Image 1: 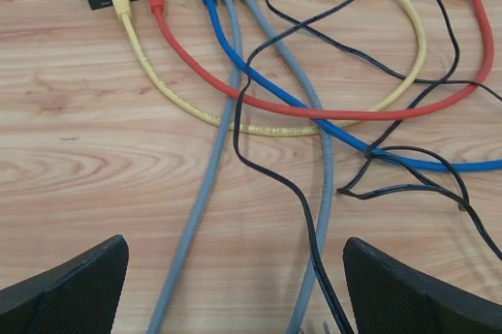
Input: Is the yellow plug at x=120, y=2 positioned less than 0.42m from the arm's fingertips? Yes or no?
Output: Yes.
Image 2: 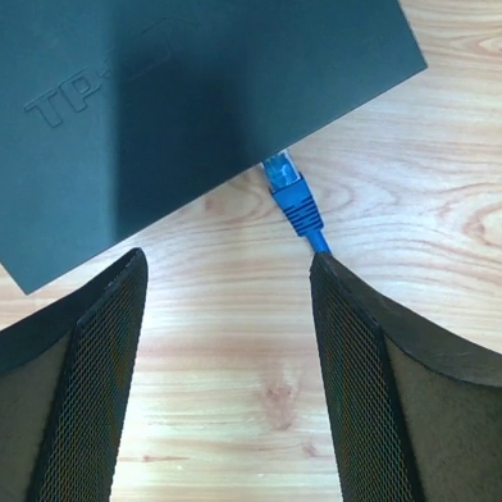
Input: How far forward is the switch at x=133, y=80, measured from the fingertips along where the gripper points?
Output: 0.047m.
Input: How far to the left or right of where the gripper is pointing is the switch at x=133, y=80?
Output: Left: 0.029m.
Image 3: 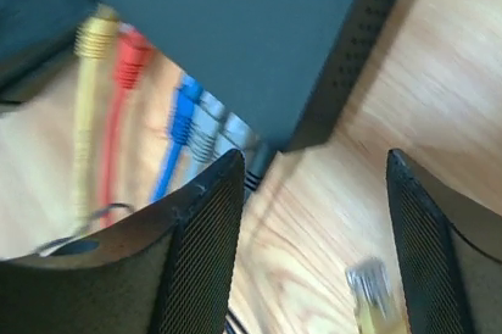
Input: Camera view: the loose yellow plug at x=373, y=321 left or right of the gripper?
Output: Right.
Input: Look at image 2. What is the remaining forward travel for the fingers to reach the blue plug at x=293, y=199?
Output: 0.035m.
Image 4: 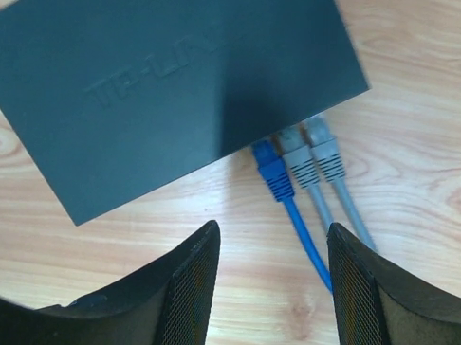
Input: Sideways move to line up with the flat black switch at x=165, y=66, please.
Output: Left: 0.048m.
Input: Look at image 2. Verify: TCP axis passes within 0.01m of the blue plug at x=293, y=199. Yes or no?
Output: No.
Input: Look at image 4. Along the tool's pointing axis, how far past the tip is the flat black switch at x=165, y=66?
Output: 0.063m.
